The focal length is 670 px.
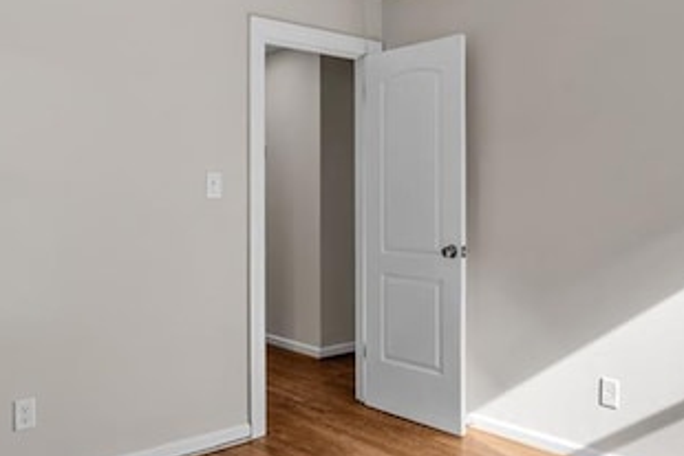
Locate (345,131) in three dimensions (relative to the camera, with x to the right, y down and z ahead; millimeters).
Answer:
(35, -752, 5153)

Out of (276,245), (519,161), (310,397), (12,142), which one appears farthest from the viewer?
(276,245)

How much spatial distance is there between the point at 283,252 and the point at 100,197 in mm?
2525

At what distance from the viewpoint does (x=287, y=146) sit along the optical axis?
538 cm

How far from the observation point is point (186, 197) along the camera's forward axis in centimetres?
324

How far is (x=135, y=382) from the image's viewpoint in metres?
3.11

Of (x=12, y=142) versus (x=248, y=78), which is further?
(x=248, y=78)

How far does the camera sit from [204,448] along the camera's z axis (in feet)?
10.8

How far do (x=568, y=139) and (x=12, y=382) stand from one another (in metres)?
2.59

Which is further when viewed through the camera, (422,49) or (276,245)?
(276,245)

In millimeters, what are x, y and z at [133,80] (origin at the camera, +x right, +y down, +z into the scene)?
(-929, -667, 3055)

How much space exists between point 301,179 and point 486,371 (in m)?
2.36

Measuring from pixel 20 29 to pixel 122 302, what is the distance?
1215mm

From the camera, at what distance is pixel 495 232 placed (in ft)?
11.1

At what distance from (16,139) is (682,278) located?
9.02 ft

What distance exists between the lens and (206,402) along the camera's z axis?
333cm

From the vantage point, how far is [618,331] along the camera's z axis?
2876mm

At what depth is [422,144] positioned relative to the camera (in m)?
3.56

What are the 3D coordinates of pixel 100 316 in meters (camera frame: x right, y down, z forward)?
(-1.04, 0.38, 3.00)

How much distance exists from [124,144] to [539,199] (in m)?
1.94

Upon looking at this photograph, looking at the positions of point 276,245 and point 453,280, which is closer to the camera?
point 453,280

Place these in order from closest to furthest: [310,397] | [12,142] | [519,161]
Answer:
[12,142]
[519,161]
[310,397]

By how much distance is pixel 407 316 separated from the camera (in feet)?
12.1
